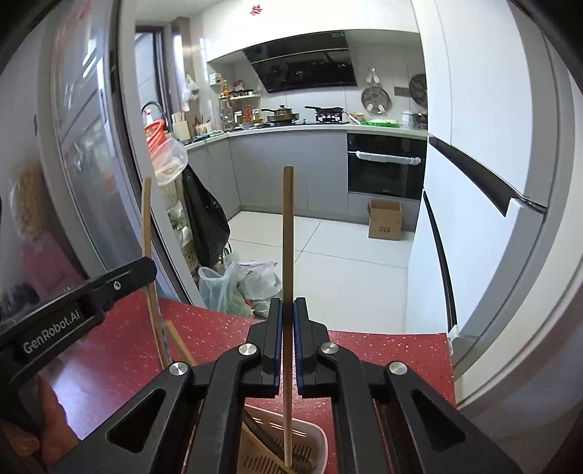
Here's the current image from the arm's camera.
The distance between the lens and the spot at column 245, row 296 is 1.02 metres.
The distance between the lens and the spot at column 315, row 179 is 1.70 metres.
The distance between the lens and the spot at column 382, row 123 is 1.29 metres.
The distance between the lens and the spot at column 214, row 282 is 0.73 metres.
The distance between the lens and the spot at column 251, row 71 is 1.76 metres.
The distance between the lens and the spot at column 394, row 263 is 1.31 metres.
